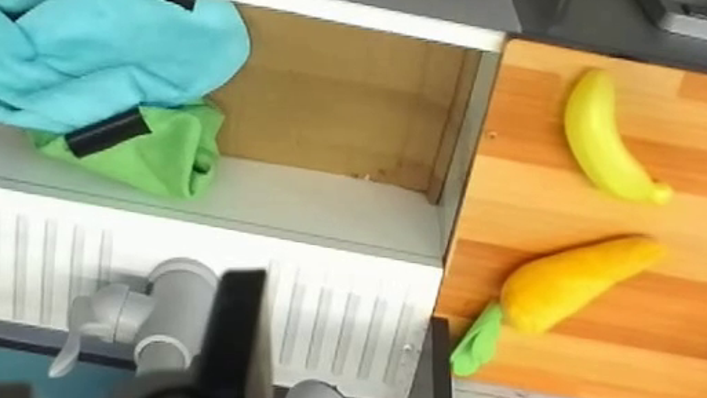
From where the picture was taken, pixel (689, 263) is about 0.665 metres away.
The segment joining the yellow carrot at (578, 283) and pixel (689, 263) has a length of 0.077 metres.
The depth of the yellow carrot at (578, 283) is 0.658 metres.
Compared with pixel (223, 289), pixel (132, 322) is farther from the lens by 0.527 metres.
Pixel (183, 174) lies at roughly 0.672 metres from the camera.
